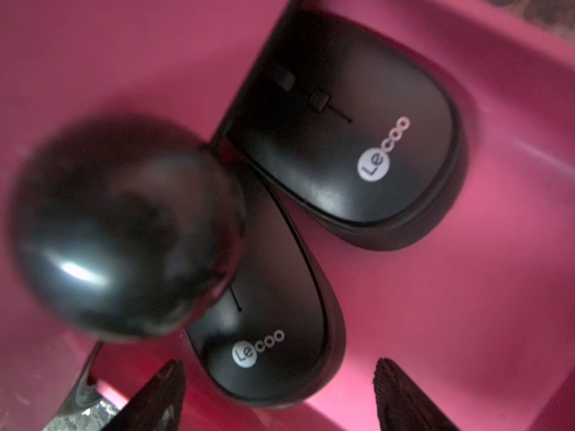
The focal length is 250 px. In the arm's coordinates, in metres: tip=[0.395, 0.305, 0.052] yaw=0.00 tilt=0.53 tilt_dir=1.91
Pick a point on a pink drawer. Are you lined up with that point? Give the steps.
Pink drawer: at (502, 269)
Going straight down, the gripper lands at: (291, 334)
Offset right in the image ≈ 0.094 m
Offset up in the image ≈ 0.034 m
Image right, in the arm's axes = (cos(yaw), sin(yaw)) = (cos(0.00), sin(0.00)) = (1.000, 0.000)
Image up, in the arm's axes = (-sin(yaw), cos(yaw)) = (0.000, 1.000)
Move = offset right × image right + offset up × image up = 0.094 × (1.000, 0.000) + 0.034 × (0.000, 1.000) = (0.094, 0.034) m
Target = tip + move = (0.395, 0.305) + (0.094, 0.034) = (0.489, 0.339) m
Distance to move = √(0.094² + 0.034²) = 0.100 m
Lined up (within 0.02 m)? 0.100 ≥ 0.02, so no
